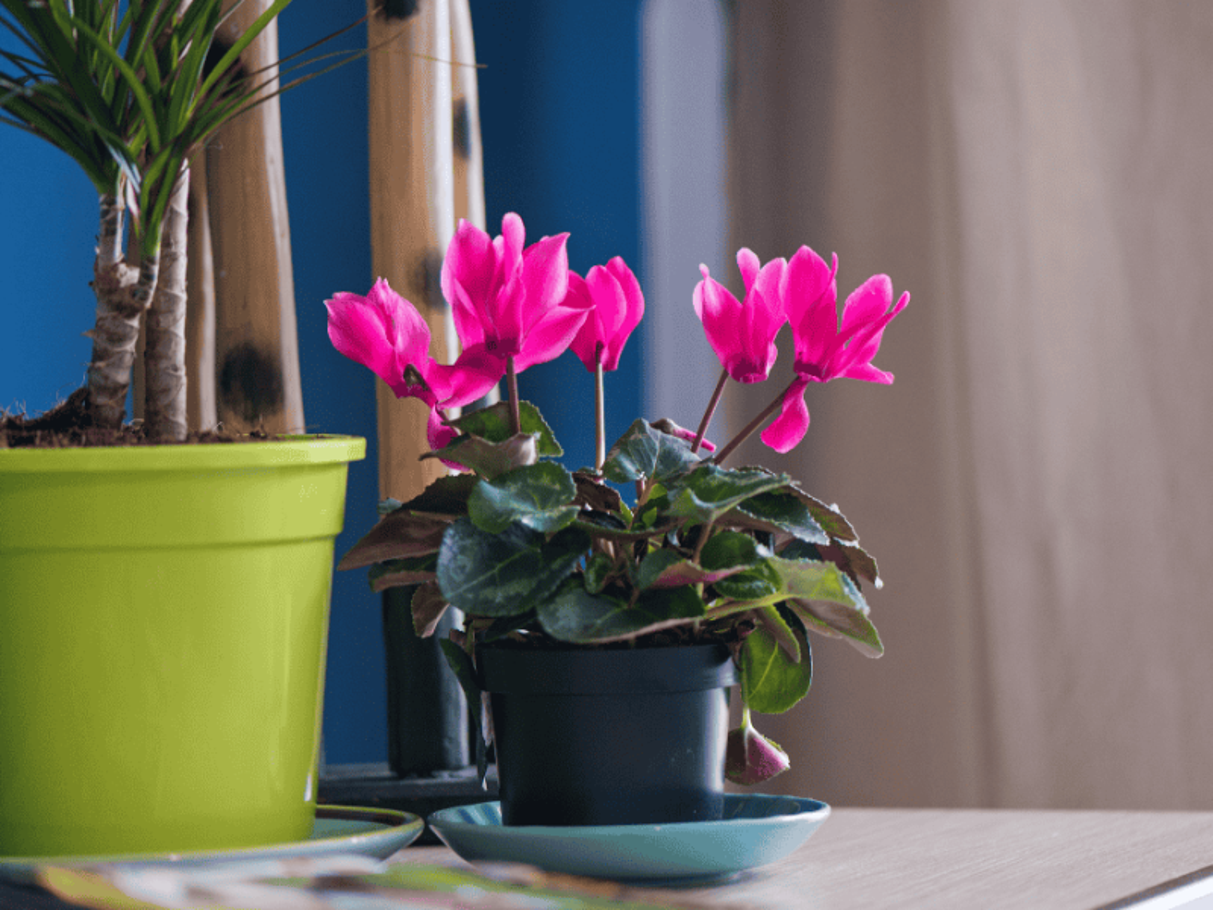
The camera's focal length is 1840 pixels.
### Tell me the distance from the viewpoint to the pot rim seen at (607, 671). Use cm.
76.9 cm or so.

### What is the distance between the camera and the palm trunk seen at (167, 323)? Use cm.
83.8 cm or so.

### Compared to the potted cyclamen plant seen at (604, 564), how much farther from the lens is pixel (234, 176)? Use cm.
Looks like 38.8 cm.

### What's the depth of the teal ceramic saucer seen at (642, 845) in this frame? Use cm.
The teal ceramic saucer seen at (642, 845) sits about 74.9 cm away.

